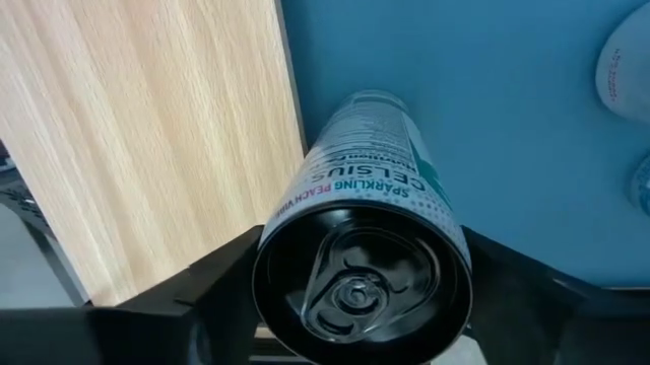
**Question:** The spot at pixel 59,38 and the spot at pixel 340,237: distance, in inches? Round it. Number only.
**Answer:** 8

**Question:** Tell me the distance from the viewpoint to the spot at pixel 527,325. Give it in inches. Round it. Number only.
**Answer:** 3

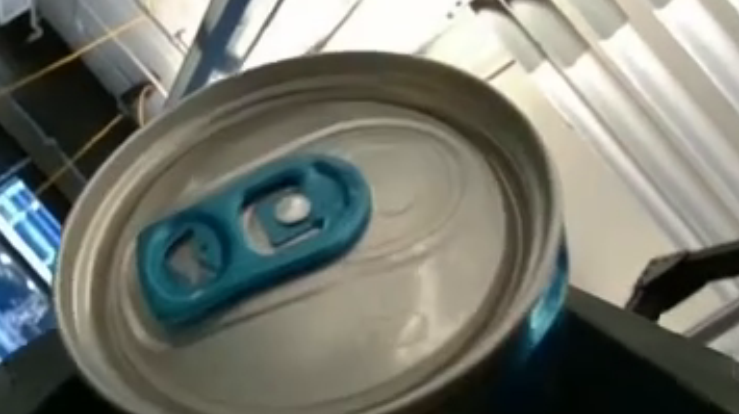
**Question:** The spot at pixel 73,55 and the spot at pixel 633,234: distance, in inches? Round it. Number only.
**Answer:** 139

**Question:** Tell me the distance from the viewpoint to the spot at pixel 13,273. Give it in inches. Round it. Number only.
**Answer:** 152

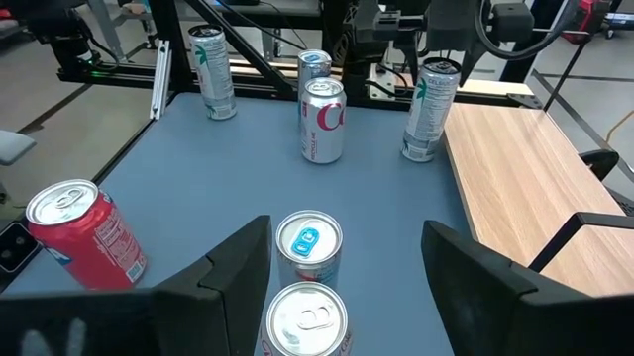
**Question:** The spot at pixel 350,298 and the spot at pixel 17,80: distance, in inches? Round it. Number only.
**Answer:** 136

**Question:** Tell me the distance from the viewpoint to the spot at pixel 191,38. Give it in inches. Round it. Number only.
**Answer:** 20

